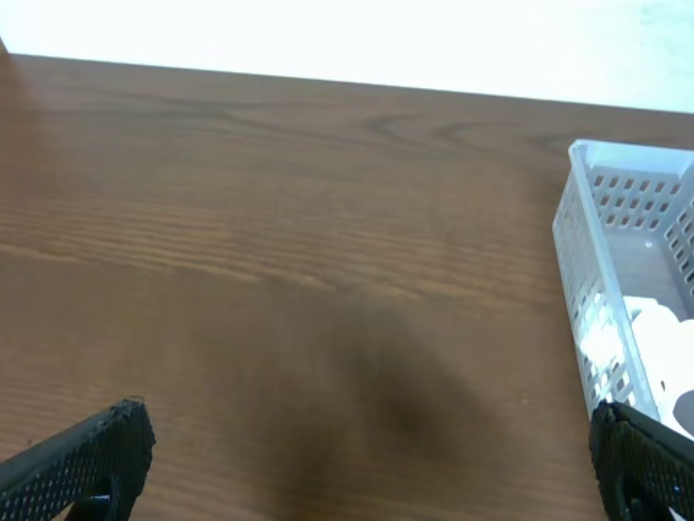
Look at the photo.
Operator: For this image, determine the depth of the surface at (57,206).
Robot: 461 millimetres
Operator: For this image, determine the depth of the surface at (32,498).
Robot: 66 millimetres
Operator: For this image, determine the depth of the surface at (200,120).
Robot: 561 millimetres
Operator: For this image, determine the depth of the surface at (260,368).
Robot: 346 millimetres
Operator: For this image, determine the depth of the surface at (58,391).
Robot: 334 millimetres
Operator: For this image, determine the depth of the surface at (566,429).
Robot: 316 millimetres
